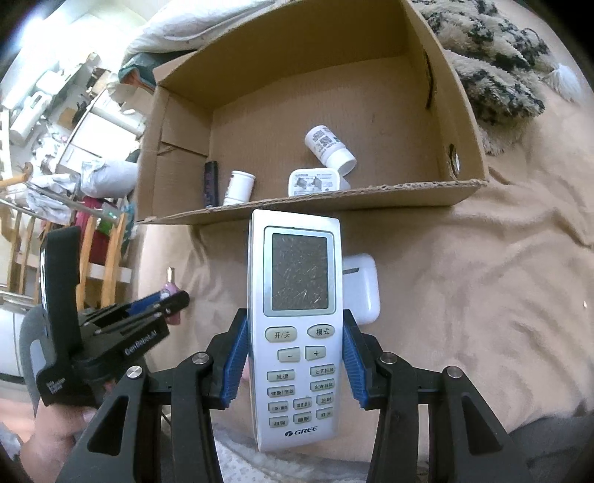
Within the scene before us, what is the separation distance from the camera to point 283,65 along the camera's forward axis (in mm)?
190

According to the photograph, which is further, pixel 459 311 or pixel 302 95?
pixel 302 95

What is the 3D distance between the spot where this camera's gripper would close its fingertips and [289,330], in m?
0.032

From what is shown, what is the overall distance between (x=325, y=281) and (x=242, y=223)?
0.520 feet

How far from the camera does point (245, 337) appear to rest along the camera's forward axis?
3.84 inches

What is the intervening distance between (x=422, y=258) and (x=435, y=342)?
65 mm

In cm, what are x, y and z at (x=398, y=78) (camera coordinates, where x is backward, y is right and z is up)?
(-16.1, 10.4, 18.1)

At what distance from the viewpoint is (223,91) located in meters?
0.228

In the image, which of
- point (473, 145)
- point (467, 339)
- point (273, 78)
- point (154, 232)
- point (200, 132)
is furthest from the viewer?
point (154, 232)

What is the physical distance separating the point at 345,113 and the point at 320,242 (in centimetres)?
16.4

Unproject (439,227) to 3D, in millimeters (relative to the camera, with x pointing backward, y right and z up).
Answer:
(-152, 112, 23)

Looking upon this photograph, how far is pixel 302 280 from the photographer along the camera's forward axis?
0.102m

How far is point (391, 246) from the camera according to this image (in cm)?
16.8

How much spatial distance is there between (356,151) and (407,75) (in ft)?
0.360

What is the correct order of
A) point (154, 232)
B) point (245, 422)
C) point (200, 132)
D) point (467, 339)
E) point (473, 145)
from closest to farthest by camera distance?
point (473, 145) < point (467, 339) < point (245, 422) < point (200, 132) < point (154, 232)

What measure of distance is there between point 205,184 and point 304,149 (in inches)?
5.38

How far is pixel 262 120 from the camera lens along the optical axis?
0.234 m

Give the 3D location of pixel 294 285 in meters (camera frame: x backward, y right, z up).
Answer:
(-0.101, -0.001, -0.012)

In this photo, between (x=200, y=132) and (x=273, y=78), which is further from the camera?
(x=200, y=132)

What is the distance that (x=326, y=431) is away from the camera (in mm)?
96

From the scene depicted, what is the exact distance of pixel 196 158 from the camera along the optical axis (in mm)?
259

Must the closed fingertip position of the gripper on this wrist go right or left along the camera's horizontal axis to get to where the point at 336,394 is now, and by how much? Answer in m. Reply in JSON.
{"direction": "right", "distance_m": 0.020}

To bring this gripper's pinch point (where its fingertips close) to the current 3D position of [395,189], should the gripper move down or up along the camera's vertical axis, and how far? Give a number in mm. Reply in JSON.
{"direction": "up", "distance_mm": 67}

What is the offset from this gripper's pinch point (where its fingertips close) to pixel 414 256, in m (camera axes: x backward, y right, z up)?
(-0.029, 0.090, 0.037)

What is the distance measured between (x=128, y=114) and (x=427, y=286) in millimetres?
3128

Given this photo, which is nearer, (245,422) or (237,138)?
(245,422)

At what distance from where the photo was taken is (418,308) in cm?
14.9
